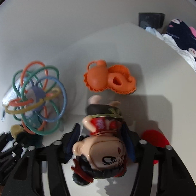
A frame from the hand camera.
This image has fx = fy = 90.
**Question:** I'd like to know which is nearer the camera: the cartoon figure toy seen at (100, 150) or the orange shell-shaped toy seen at (109, 78).
**Answer:** the cartoon figure toy

**Question:** how much further back is point (108, 55) compared to point (111, 86)
Round it.
**Answer:** 2 inches

**Question:** How far from the orange shell-shaped toy seen at (109, 78) is the cartoon figure toy seen at (100, 150)? Round it.
**Answer:** 4 inches

**Question:** From this vantage point, how far off is point (128, 175)? Round it.
**Answer:** 4 inches

**Question:** What is the distance between the camera and point (69, 105)? Round it.
**Answer:** 6 inches

**Question:** What is the range offset of point (90, 84) behind point (134, 151)? Round it.
**Answer:** 3 inches

**Question:** How far off is point (131, 72) from whoever took this picture? Round it.
**Answer:** 6 inches

**Question:** Roughly how far is point (131, 72) from point (90, 84) in the actual scene? Round it.
**Answer:** 3 inches

